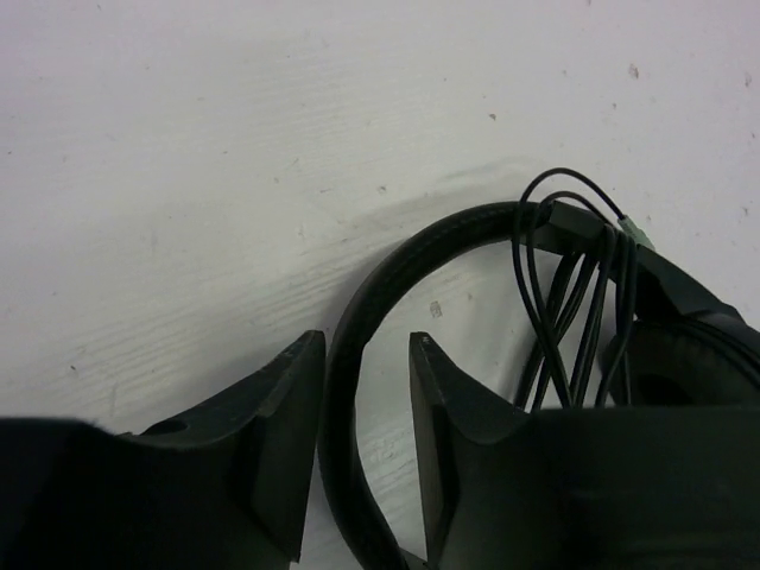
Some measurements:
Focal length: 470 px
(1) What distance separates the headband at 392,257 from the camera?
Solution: roughly 163mm
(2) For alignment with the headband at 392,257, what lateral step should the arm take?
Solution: 9mm right
